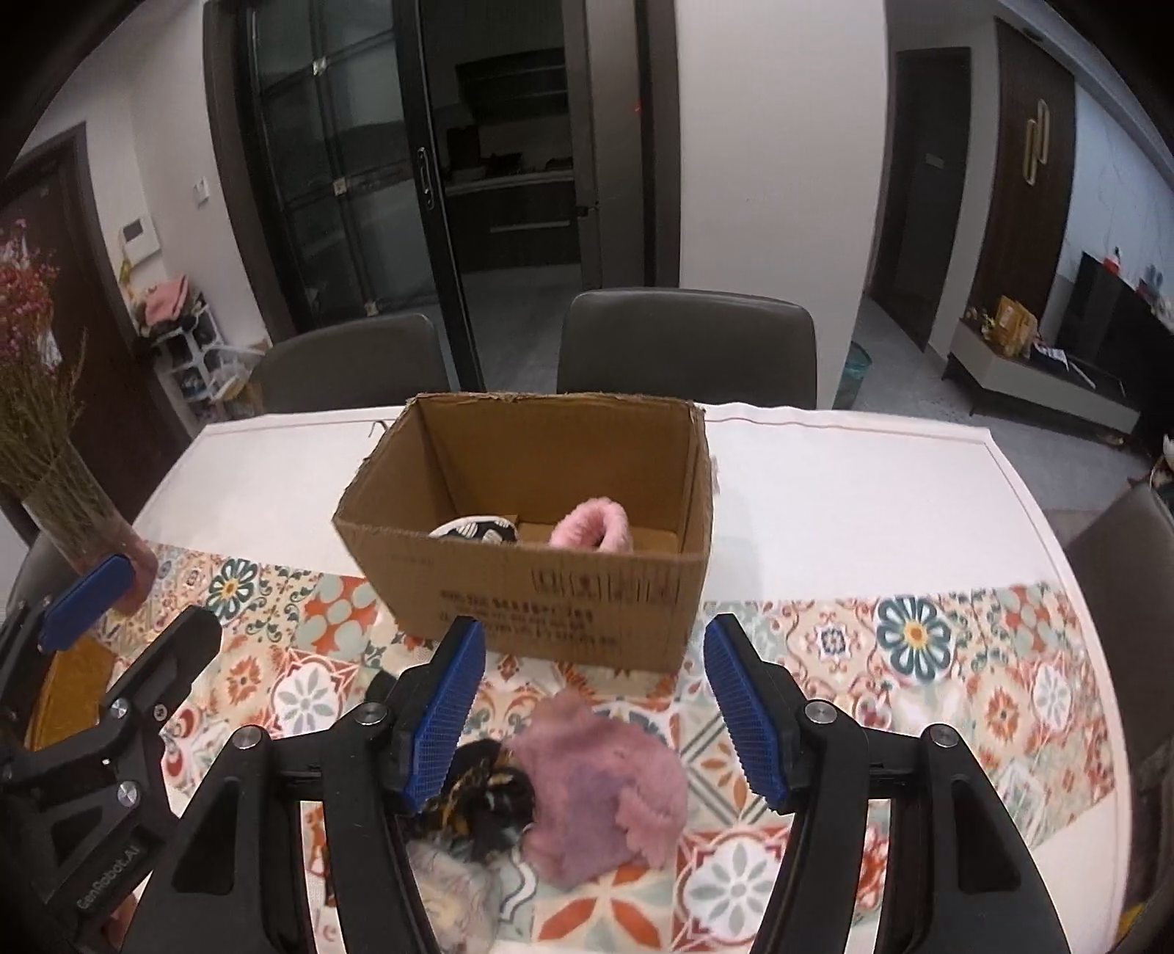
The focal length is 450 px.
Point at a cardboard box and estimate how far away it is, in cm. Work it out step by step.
Location: (523, 459)
Endpoints: (510, 652), (535, 395)
Apparent size = √((535 - 510)² + (652 - 395)²) = 258 px
True size ≈ 19.8 cm
Depth = focal length · true size / apparent size = 450 · 19.8 / 258 = 34.5 cm
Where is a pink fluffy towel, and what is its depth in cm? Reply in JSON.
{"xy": [609, 787], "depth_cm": 26.3}
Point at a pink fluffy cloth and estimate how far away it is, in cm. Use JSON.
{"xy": [596, 525], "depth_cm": 37.5}
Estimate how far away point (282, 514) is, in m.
0.481
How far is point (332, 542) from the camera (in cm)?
44.6
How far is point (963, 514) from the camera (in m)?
0.415
